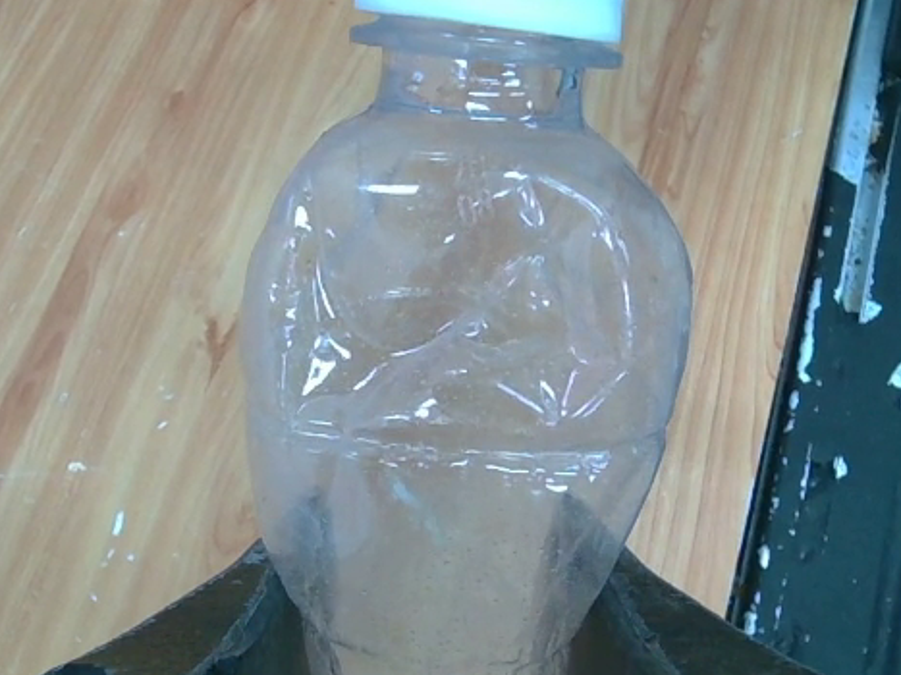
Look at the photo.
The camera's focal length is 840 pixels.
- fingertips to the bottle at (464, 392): 5.3cm
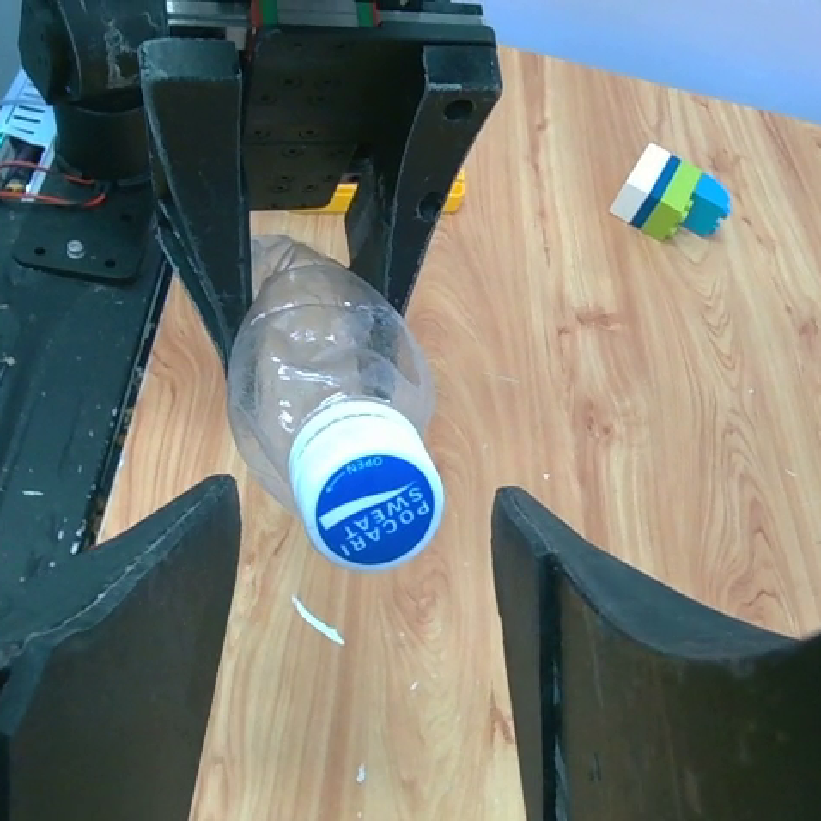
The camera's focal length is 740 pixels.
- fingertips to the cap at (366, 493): 0.2cm
